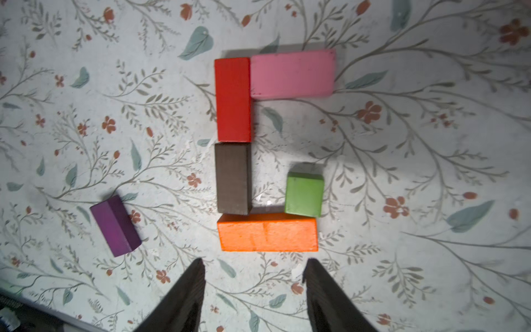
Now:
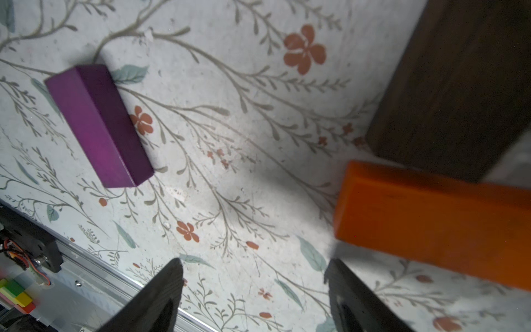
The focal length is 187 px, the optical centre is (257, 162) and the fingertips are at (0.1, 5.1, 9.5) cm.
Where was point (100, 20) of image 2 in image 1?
[117, 178]
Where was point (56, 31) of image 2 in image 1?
[96, 184]
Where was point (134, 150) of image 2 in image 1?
[131, 231]
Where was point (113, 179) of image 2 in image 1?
[119, 250]
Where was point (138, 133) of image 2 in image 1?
[133, 222]
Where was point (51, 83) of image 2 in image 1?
[93, 208]
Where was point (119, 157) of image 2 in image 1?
[123, 237]
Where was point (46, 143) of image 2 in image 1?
[76, 240]
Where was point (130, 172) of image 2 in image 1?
[129, 244]
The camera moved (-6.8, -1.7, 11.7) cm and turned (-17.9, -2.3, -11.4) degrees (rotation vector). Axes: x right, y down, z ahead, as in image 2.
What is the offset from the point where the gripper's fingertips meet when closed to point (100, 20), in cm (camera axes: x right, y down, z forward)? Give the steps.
Match in image 1: (117, 178)
Lens distortion: small, but non-square pixels can throw off triangulation
Depth by eye: about 8.4 cm
Right of the camera: about -7.1 cm
Down from the camera: about -6.0 cm
From the fingertips = (right, down, depth) - fingertips = (-7.1, -6.0, 8.4) - (0.1, 5.1, 9.5) = (-7.2, -11.1, -1.1) cm
Would the fingertips close on that exact spot? no
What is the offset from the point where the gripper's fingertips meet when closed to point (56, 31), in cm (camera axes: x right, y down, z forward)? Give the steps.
Match in image 1: (96, 184)
Lens distortion: small, but non-square pixels can throw off triangulation
Depth by eye: about 9.4 cm
Right of the camera: about -10.2 cm
Down from the camera: about -6.2 cm
From the fingertips = (right, down, depth) - fingertips = (-10.2, -6.2, 9.4) - (0.1, 5.1, 9.5) = (-10.3, -11.3, -0.1) cm
Would the fingertips close on that exact spot? no
